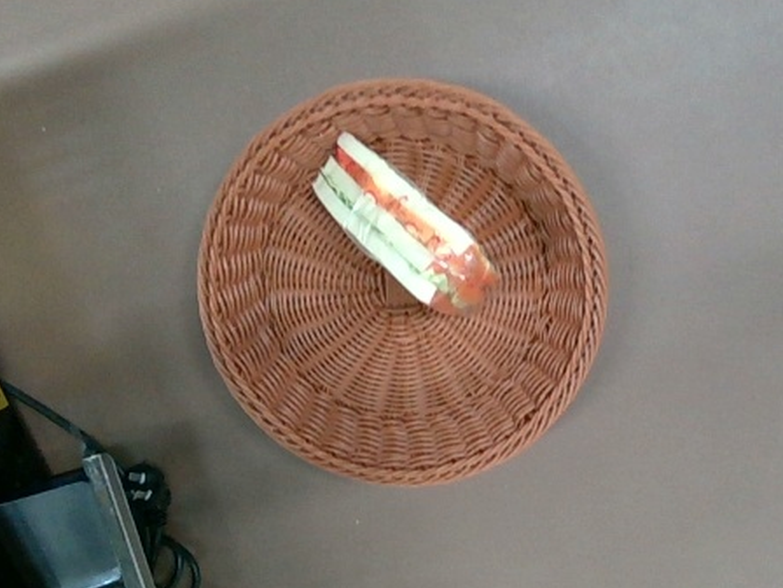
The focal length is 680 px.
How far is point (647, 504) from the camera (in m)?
0.591
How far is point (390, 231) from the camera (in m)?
0.427
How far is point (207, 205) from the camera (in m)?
0.527
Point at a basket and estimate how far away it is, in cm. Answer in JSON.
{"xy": [402, 396], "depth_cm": 55.3}
